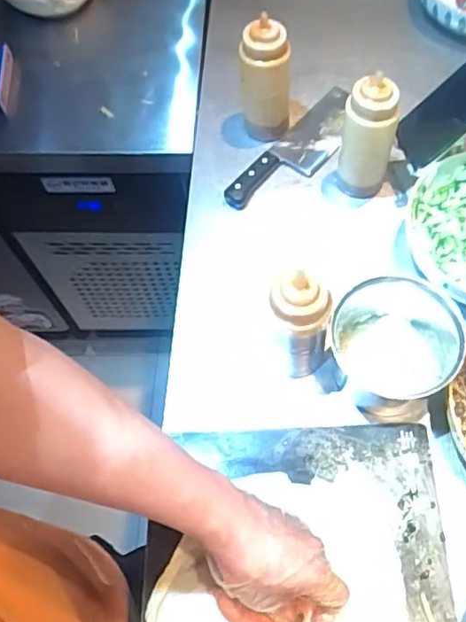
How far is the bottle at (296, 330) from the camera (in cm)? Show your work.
Opposite edges: (300, 268), (300, 378)
Physical span ≈ 11.7 cm
Apparent span = 378 − 268 = 110 px
Focal length ≈ 580 px
Distance = focal length × physical span ÷ apparent span = 580 × 11.7 ÷ 110 = 61.7 cm
